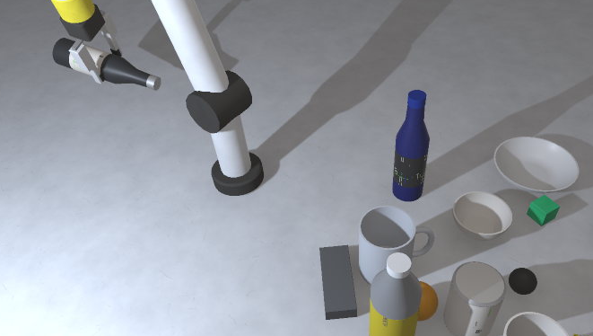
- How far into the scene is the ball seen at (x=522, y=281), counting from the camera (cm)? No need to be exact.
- 72 cm
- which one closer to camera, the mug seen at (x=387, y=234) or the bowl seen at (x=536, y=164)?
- the mug
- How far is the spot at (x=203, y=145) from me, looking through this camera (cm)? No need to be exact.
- 109 cm
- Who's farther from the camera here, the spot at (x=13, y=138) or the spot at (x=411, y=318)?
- the spot at (x=13, y=138)
